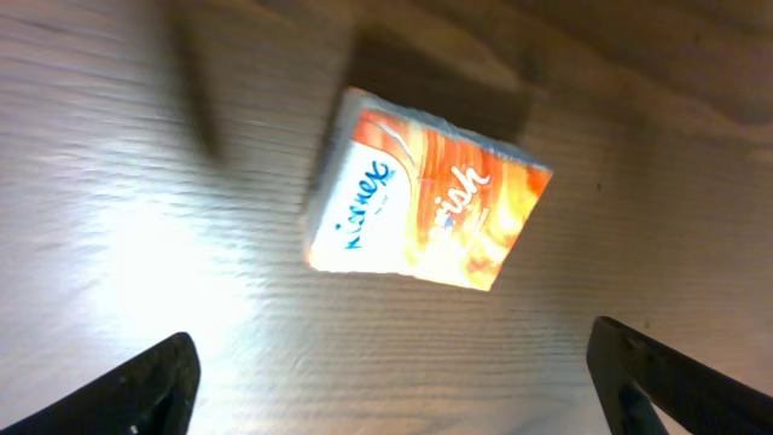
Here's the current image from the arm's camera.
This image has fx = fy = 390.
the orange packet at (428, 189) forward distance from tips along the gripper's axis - 0.04 meters
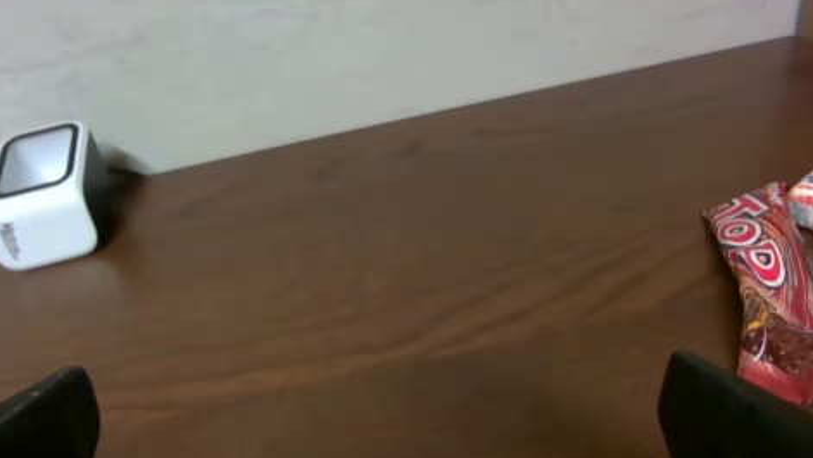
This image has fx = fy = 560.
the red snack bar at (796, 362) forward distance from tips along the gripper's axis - 0.13 meters
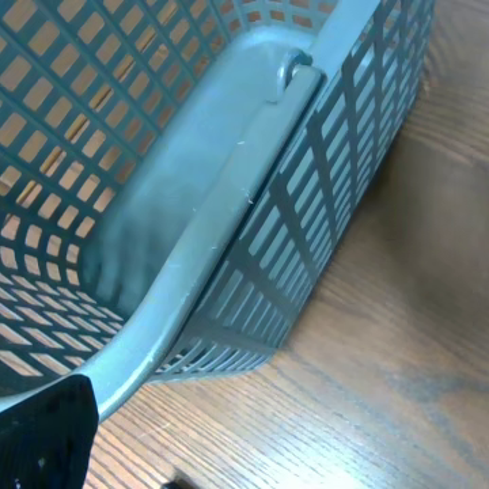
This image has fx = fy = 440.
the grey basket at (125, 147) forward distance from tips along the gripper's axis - 0.37 meters
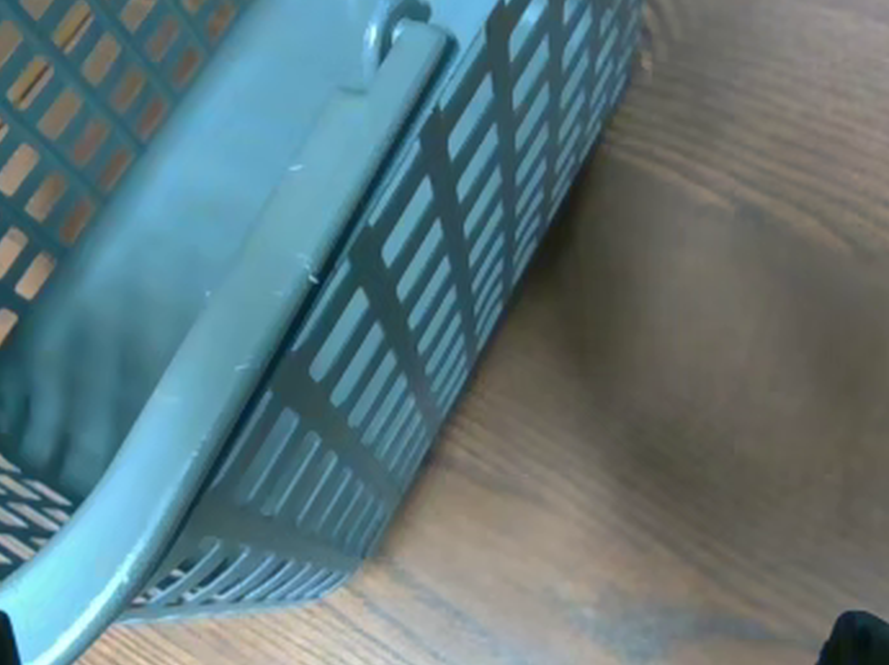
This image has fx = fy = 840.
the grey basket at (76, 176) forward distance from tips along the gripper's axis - 0.37 meters
